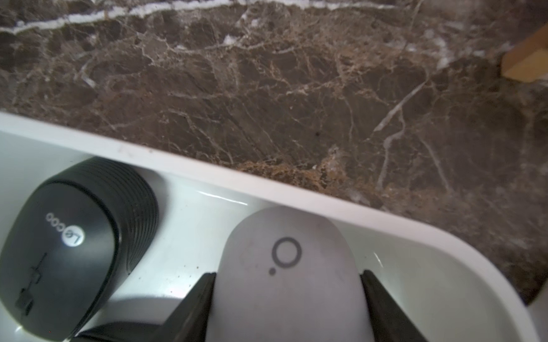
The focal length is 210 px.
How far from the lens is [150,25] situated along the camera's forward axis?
0.139 m

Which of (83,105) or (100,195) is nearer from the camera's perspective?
(100,195)

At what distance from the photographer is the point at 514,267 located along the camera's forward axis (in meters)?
0.126

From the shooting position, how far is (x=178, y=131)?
137 mm

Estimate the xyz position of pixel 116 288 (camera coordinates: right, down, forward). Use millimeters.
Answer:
(-90, 63, 126)

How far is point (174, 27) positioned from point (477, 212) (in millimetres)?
224

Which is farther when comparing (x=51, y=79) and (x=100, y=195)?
(x=51, y=79)

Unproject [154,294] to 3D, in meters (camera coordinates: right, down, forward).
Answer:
(-0.073, 0.071, 0.134)

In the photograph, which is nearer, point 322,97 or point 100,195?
point 100,195

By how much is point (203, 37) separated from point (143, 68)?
4.3 cm

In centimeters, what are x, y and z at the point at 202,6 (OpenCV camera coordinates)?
(-4.7, -10.1, 13.8)

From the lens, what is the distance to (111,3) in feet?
0.462

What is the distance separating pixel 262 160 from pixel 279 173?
0.014 meters

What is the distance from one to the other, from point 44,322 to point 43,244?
4.0cm

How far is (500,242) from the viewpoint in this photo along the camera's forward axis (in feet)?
0.416

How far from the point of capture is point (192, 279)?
13.2 cm

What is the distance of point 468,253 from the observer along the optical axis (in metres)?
0.065

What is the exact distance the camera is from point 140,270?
0.441 ft

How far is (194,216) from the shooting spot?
0.133 meters

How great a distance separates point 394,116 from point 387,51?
40 mm

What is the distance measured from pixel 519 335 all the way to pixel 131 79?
213mm
